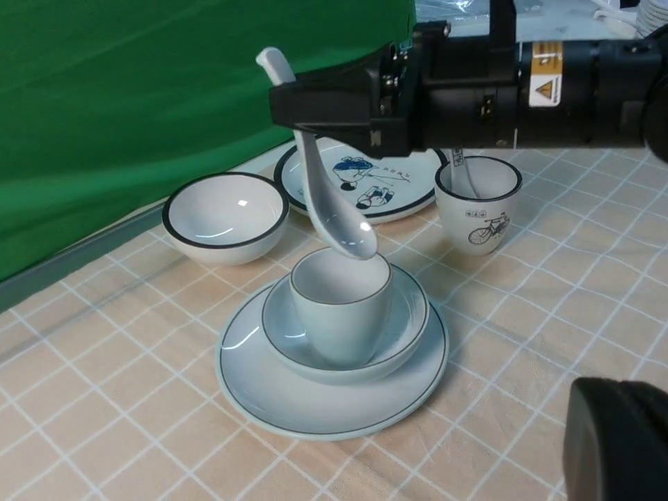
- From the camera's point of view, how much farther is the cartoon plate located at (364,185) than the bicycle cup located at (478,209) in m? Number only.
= 0.159
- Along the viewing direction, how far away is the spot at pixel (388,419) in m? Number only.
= 0.428
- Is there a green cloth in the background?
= Yes, there is.
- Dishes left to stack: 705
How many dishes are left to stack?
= 705 dishes
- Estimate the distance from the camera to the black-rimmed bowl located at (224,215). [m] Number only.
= 0.622
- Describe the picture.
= A black robot gripper holds a white spoon above a cup stacked in a bowl on a plate, with more dishes nearby on a tan grid-patterned surface and a green cloth behind.
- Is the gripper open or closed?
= The gripper is closed on a white spoon.
